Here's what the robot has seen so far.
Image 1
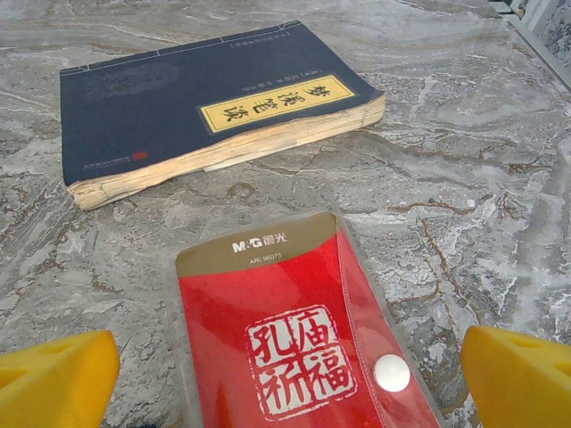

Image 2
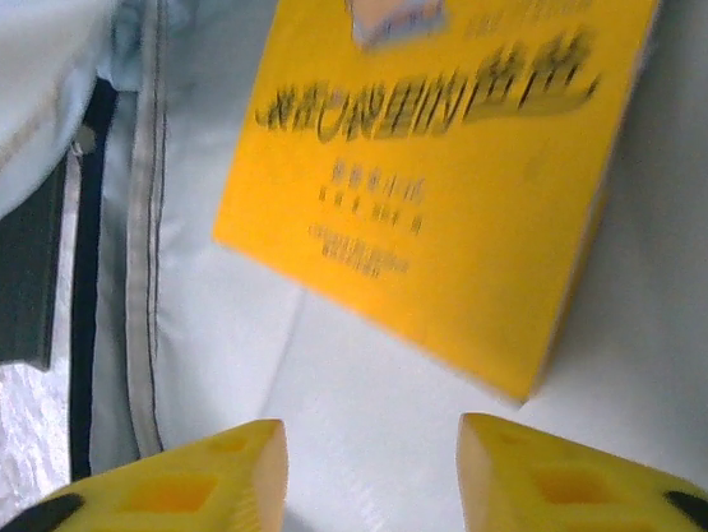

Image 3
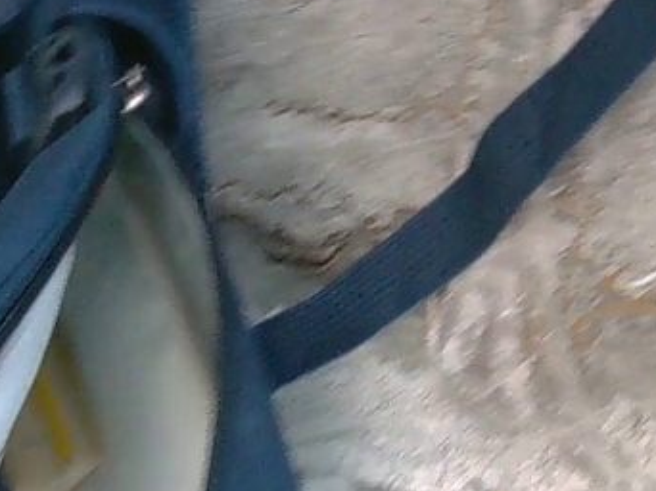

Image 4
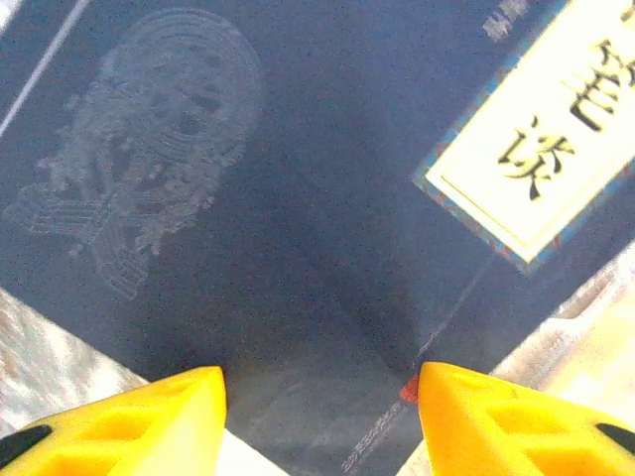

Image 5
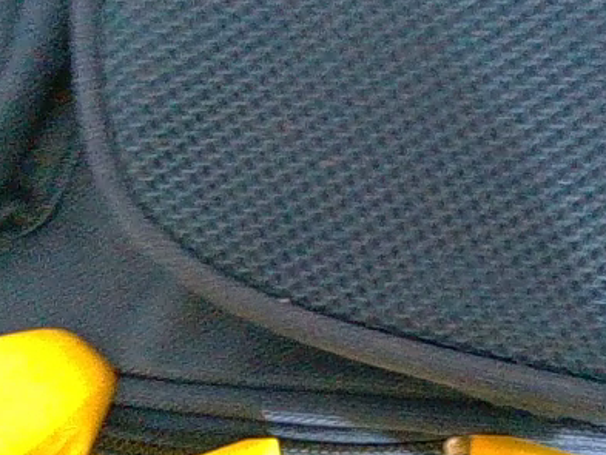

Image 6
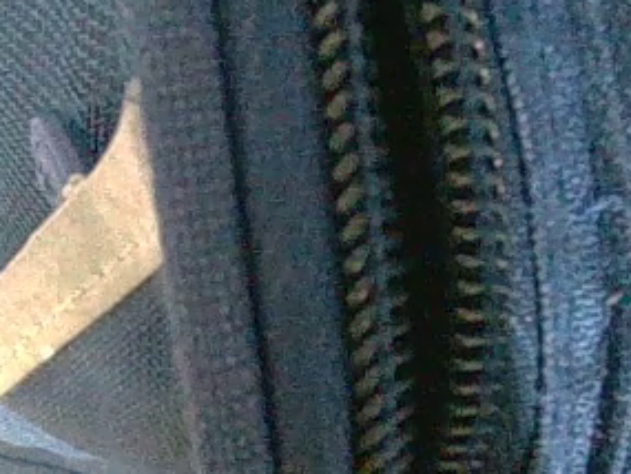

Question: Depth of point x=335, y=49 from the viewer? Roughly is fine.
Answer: 6 centimetres.

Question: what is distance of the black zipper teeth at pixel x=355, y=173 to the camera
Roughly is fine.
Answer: 6 centimetres.

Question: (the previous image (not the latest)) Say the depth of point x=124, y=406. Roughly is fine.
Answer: 10 centimetres.

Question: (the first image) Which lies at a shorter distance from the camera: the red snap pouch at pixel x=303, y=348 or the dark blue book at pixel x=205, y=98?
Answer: The red snap pouch.

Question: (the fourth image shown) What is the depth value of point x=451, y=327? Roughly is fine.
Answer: 10 centimetres.

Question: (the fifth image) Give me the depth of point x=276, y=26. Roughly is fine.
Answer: 8 centimetres.

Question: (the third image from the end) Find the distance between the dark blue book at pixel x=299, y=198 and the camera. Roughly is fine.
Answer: 9 centimetres.

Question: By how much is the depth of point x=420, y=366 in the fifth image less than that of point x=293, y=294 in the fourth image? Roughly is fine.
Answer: 2 centimetres.

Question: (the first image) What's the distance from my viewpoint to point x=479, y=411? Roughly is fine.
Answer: 9 centimetres.

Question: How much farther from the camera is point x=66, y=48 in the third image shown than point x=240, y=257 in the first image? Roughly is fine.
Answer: 5 centimetres.

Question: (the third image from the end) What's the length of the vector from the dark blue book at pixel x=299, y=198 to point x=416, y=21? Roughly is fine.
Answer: 5 centimetres.

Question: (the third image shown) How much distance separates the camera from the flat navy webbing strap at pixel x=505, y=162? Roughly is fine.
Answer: 22 centimetres.

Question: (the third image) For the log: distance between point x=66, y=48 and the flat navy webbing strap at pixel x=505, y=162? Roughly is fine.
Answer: 13 centimetres.

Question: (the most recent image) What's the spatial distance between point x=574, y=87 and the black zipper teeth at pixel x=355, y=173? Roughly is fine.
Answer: 2 centimetres.

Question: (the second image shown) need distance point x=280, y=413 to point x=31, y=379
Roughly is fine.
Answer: 29 centimetres.

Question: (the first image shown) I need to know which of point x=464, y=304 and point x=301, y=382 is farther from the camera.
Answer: Point x=464, y=304.

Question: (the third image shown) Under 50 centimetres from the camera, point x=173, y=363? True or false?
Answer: True.

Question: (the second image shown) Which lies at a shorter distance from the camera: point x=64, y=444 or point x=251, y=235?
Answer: Point x=251, y=235.

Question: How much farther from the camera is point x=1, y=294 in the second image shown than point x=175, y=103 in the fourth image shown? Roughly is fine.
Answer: 25 centimetres.

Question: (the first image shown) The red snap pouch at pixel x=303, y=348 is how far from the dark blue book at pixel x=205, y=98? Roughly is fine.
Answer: 16 centimetres.

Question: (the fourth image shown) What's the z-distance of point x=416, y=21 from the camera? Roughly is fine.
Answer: 9 centimetres.

